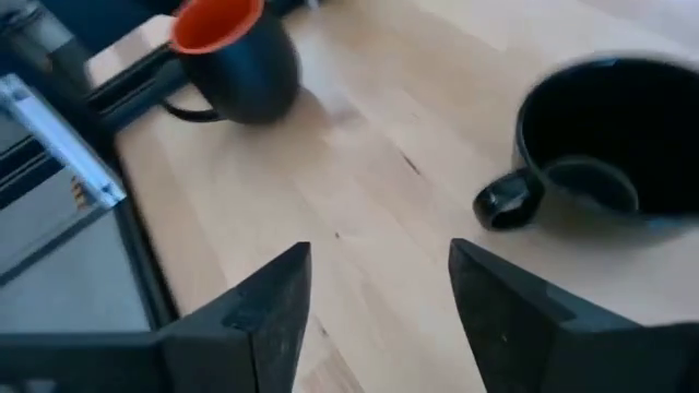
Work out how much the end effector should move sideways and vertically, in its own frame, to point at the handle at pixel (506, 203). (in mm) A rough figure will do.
right 83, down 23
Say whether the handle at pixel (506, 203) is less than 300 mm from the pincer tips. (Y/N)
Y
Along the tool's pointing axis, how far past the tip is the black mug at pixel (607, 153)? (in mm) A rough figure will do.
153
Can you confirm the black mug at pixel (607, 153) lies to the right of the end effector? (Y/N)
Y
